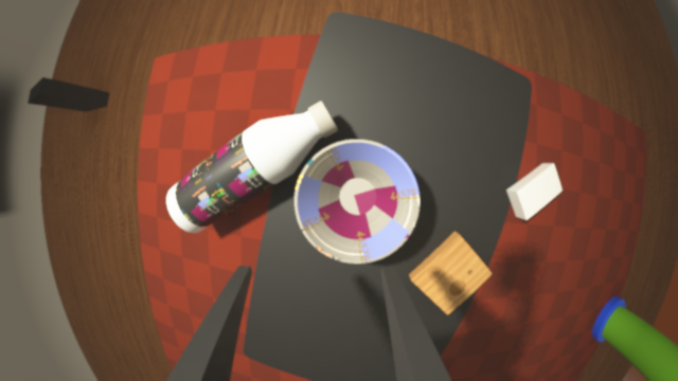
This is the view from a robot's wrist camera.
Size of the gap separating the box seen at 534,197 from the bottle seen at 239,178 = 18.5 cm
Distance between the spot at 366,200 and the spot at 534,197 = 17.9 cm
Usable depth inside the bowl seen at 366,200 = 4.9 cm
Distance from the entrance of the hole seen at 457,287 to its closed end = 0.6 cm
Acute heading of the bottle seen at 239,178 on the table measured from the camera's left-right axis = 29°
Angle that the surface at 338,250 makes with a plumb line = 30°
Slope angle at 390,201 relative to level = 59°
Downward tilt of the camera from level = 83°
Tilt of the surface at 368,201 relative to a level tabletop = 1°
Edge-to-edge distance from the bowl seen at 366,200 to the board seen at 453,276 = 6.0 cm
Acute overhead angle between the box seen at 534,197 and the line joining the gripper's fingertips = 29°
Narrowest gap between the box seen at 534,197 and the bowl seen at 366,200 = 11.7 cm
